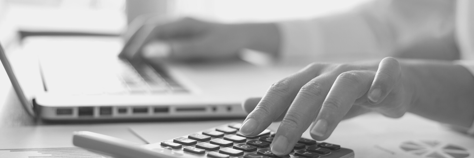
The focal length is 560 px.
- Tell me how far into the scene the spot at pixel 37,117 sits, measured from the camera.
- Maybe 55.9cm.
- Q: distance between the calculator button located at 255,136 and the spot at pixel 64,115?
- It's about 19.4cm.
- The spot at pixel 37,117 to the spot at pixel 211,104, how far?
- It's about 17.3cm.
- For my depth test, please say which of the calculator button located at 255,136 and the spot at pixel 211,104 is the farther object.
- I think the spot at pixel 211,104.
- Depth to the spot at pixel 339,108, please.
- It's roughly 44.9cm from the lens.
